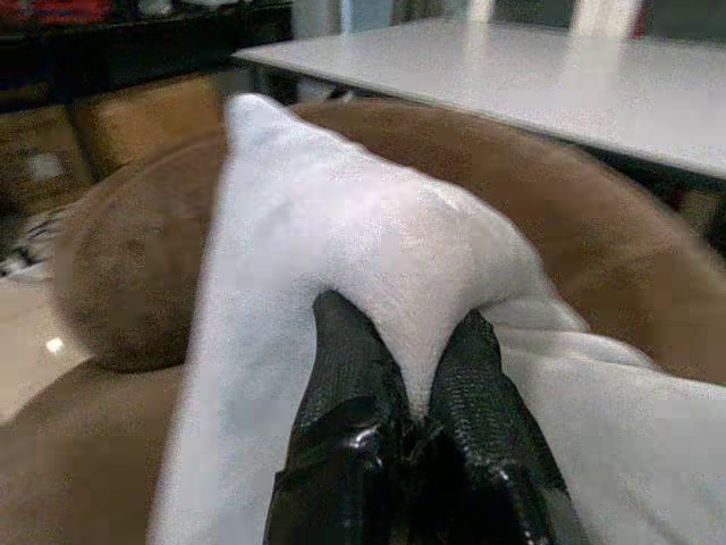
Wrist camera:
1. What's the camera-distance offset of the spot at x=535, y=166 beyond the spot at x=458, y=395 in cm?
40.9
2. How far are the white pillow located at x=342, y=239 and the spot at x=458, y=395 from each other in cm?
3.8
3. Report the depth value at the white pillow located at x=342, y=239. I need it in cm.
8.7
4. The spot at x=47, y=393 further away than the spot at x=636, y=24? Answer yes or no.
no
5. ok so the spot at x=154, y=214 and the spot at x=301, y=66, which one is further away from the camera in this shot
spot at x=301, y=66
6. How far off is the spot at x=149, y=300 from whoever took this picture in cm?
66.0
